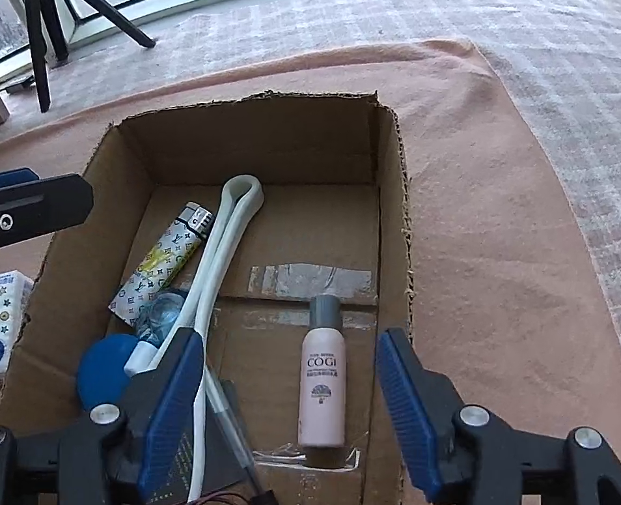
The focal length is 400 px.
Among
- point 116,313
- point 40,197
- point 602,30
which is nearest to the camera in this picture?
point 40,197

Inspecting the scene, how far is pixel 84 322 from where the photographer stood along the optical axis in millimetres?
192

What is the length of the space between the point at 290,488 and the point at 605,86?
38.6 cm

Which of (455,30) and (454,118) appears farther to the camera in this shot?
(455,30)

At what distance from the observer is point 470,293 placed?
7.72 inches

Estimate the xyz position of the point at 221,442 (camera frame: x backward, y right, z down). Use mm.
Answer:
(-172, -41, 91)

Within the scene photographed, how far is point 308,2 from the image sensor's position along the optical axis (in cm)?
37.3

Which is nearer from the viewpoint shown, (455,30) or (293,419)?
(293,419)

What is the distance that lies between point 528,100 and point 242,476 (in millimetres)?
315

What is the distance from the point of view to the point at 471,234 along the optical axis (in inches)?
8.33

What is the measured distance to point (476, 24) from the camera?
32.2cm

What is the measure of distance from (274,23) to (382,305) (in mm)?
316

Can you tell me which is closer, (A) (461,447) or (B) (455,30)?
(A) (461,447)

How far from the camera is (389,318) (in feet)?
0.550

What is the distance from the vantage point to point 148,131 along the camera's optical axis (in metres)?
0.218

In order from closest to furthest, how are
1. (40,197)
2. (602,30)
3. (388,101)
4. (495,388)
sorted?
(40,197) < (495,388) < (388,101) < (602,30)

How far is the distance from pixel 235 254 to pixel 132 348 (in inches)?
3.03

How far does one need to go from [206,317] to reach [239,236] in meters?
0.051

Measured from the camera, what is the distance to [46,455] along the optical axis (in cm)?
6.0

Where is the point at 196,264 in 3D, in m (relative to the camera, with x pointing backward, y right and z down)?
(-0.218, -0.063, 0.007)

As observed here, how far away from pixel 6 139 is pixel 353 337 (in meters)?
0.421

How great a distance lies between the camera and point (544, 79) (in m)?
0.274

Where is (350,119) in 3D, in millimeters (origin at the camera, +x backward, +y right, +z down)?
(-201, 21, -69)
